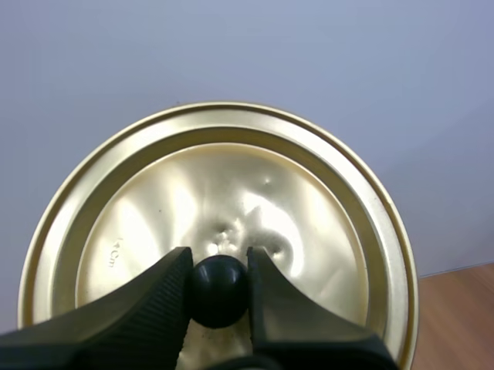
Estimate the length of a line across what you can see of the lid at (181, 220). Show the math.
True span ~ 16.4 cm
Edge pixels: (49, 206), (408, 244)
Span in pixels = sqrt((408 - 49)**2 + (244 - 206)**2) = 361 px
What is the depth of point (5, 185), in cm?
26.3
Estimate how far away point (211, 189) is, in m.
0.15
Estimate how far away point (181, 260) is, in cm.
11.3
